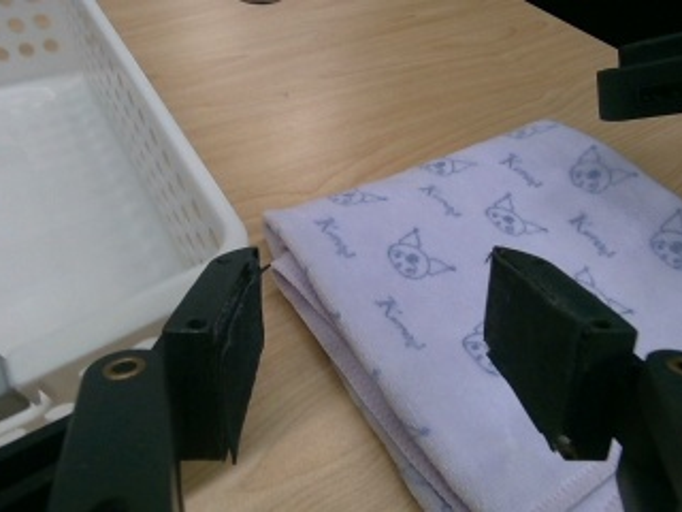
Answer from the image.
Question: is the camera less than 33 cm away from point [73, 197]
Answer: yes

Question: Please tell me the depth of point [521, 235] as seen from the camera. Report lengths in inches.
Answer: 8.9 in

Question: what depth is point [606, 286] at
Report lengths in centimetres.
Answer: 21.1 cm

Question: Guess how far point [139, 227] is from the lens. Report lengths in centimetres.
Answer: 23.6 cm

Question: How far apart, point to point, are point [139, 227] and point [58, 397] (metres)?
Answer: 0.142 m

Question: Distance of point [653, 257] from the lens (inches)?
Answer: 8.7 in

